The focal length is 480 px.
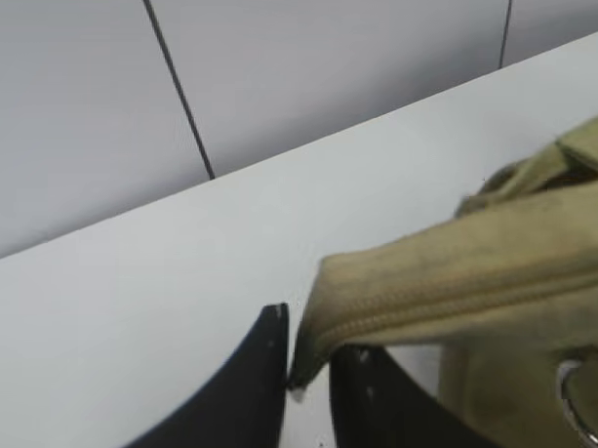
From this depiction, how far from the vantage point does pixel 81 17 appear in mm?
345

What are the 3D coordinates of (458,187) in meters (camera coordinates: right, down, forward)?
(0.134, -0.031, 0.406)

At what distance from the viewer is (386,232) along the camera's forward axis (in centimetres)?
38.2

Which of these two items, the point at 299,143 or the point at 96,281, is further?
the point at 299,143

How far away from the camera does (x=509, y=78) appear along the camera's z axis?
0.509 m

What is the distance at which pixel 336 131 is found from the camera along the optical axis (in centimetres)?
52.3

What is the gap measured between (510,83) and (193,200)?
348 millimetres

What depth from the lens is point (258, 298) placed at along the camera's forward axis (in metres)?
0.353

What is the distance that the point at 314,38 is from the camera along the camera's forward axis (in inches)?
17.41

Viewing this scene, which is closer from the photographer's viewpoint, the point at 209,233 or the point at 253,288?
the point at 253,288

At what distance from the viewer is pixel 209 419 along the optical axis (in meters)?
0.072

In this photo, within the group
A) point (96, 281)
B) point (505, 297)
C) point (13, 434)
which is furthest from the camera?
point (96, 281)

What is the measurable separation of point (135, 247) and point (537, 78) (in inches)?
17.06

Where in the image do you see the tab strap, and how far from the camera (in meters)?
[322,336], 0.097 meters

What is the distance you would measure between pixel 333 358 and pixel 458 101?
44.5 centimetres

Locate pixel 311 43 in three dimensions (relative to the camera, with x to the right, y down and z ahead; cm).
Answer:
(1.2, -16.8, 44.4)

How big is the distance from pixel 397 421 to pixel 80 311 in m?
0.346

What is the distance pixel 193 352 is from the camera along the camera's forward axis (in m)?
0.329
